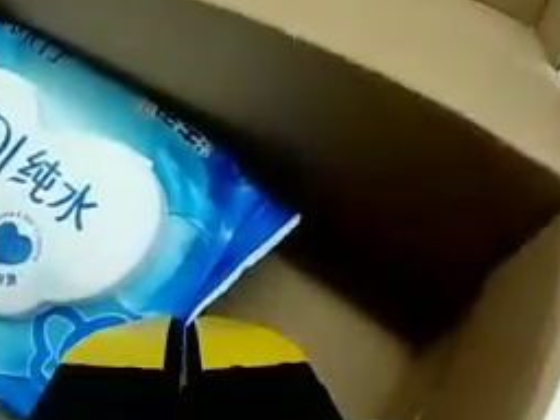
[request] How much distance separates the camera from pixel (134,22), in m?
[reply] It's about 0.114 m away.
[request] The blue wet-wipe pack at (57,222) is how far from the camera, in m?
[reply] About 0.131 m from the camera.
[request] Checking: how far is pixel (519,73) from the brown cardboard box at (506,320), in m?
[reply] It comes to 0.072 m.
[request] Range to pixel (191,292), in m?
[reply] It's roughly 0.129 m from the lens.
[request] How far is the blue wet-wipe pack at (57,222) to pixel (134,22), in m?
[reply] That's roughly 0.066 m.
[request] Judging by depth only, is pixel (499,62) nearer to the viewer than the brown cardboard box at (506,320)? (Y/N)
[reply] N
